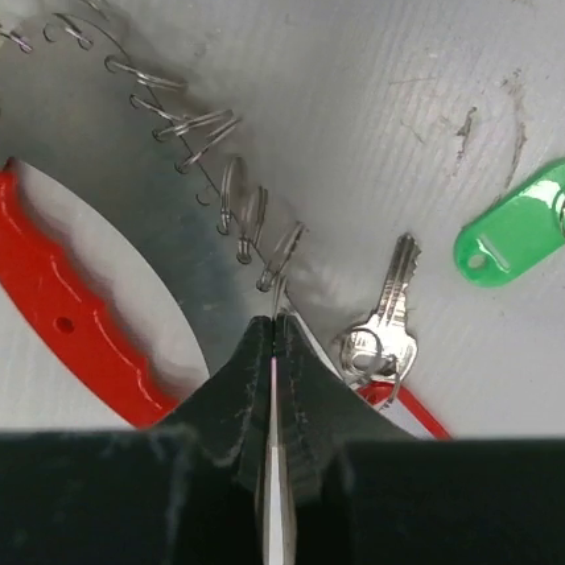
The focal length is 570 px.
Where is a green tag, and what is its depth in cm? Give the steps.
Pixel: (548, 213)
Opposite edges: (511, 192), (552, 252)
Size in pixels = √((552 - 511)² + (252 - 192)²) = 73 px
Actual size ≈ 2.3 cm
Depth = focal length × actual size / size in pixels = 570 × 2.3 / 73 = 18.0 cm
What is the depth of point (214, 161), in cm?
17.2
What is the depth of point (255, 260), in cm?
18.3
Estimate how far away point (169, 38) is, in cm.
16.0
